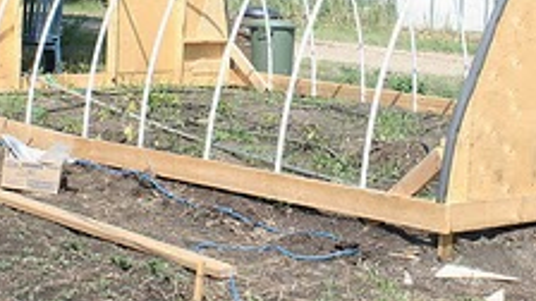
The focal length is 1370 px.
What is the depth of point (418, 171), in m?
8.148
